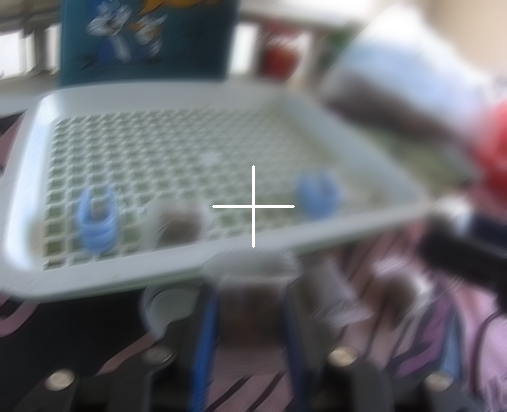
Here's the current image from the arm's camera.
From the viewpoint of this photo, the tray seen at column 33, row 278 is 0.12 meters away.
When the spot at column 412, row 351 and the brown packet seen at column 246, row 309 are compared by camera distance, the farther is the spot at column 412, row 351.
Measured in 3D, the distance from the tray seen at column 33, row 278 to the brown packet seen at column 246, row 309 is 0.09 meters.
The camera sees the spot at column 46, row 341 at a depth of 0.13 meters.
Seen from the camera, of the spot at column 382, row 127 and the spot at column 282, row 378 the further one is the spot at column 382, row 127.
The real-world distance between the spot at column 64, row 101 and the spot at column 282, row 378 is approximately 0.31 meters.
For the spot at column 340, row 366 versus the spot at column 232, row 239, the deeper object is the spot at column 232, row 239.
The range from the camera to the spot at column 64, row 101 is 0.28 meters.
